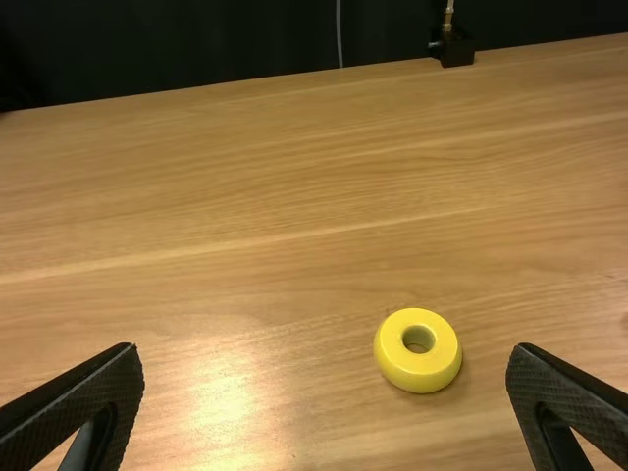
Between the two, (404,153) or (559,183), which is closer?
(559,183)

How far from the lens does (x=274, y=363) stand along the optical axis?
0.755ft

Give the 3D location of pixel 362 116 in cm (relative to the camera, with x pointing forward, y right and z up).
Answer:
(45.5, 5.4, 13.9)

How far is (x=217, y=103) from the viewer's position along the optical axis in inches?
20.33

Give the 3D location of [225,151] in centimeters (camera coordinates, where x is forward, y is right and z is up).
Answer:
(41.9, -10.1, 9.0)

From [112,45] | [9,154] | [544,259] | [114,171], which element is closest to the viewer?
[544,259]

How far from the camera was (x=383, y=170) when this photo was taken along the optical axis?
0.371m

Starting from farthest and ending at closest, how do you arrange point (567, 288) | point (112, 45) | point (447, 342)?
1. point (112, 45)
2. point (567, 288)
3. point (447, 342)

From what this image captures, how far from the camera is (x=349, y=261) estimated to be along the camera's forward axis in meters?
0.286

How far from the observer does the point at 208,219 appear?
1.102 feet

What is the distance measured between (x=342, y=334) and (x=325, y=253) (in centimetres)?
7.2

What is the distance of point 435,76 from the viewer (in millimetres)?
527

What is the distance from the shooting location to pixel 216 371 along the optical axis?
9.02 inches

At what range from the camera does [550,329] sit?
23.2 centimetres

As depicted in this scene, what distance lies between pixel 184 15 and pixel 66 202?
320mm

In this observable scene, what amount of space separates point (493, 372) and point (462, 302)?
0.162 feet

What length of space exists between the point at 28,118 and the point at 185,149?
0.280 meters

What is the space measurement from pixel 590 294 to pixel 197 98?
502mm

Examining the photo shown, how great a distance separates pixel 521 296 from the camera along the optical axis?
0.251 m

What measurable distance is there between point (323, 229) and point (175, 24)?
416 millimetres

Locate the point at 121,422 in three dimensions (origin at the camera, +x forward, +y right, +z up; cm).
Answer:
(7.2, -3.7, -3.6)

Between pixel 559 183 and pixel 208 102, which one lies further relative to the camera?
pixel 208 102

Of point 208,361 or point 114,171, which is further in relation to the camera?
point 114,171
